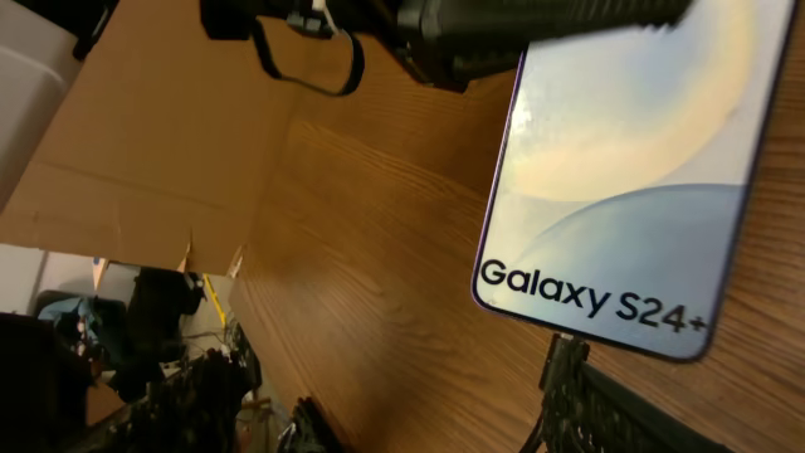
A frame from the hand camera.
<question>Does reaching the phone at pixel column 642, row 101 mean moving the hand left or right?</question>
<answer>right</answer>
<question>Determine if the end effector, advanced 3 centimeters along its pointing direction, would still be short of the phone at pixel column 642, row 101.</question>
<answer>yes</answer>
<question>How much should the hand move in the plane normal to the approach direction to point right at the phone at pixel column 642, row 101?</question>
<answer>right 7.6 centimeters and up 5.3 centimeters</answer>
